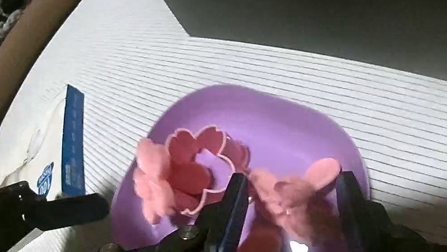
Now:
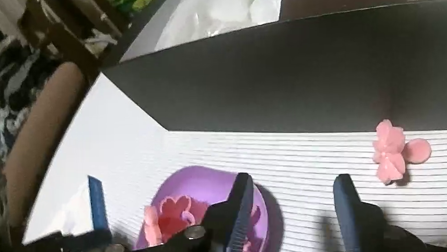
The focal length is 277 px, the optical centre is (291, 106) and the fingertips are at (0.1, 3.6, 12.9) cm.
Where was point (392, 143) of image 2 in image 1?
out of view
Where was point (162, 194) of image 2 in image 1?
[170, 123]
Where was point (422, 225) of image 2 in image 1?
out of view
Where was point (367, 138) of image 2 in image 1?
out of view
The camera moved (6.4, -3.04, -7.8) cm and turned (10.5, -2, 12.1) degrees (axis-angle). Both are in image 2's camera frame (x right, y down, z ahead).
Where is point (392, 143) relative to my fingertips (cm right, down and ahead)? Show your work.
Match in image 1: out of view, so can't triangulate
Depth by eye ≈ 17.1 cm
Right of the camera ≈ 6.6 cm
Down from the camera ≈ 2.4 cm
From the fingertips = (right, down, depth) − fingertips = (6.6, 2.4, 17.1) − (0.1, 3.6, 12.9) = (6.5, -1.2, 4.2) cm
Would the fingertips close on that exact spot? no
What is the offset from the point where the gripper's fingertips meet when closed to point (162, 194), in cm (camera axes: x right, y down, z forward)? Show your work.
Match in image 1: (170, 123)
Lens distortion: too large to triangulate
Depth by eye ≈ 23.7 cm
Right of the camera ≈ -12.5 cm
Down from the camera ≈ 8.5 cm
From the fingertips = (right, down, depth) − fingertips = (-12.5, 8.5, 23.7) − (0.1, 3.6, 12.9) = (-12.6, 4.9, 10.8) cm
Would the fingertips close on that exact spot? no
